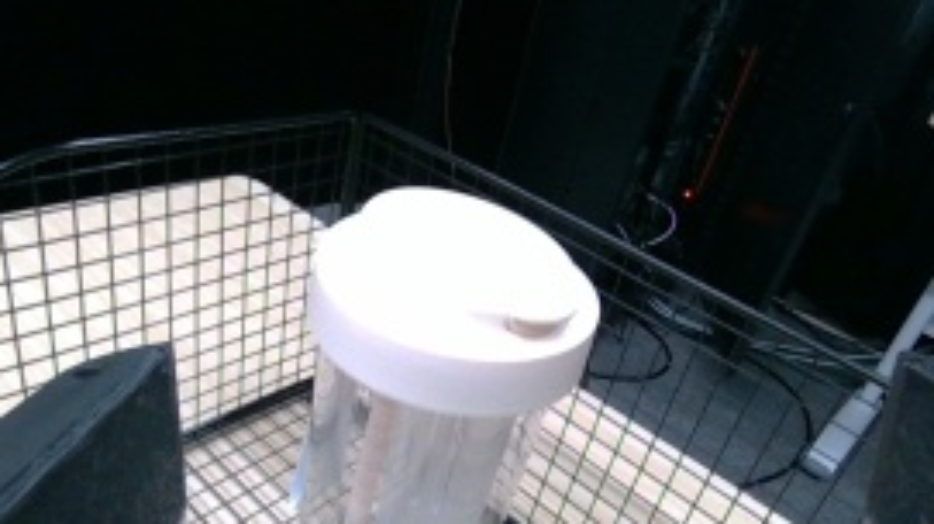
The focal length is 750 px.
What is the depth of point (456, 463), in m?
0.21
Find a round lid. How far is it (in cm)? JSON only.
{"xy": [453, 301], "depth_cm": 19.2}
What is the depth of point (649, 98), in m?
1.49
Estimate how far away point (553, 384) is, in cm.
20.3
